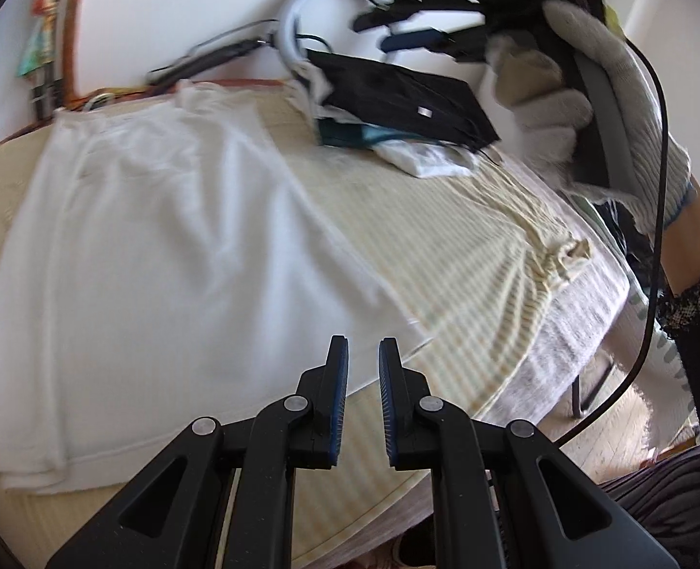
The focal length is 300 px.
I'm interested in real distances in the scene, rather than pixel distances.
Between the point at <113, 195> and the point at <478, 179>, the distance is 0.422 m.
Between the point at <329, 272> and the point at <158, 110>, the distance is 0.348 m.
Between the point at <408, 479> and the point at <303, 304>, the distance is 0.119 m.
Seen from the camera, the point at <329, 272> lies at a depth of 0.201 m.
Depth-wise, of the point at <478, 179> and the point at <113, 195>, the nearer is the point at <113, 195>.
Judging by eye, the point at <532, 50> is 0.099 m from the camera.
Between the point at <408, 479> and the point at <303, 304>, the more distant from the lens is the point at <303, 304>.
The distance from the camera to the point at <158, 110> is 0.291 m.
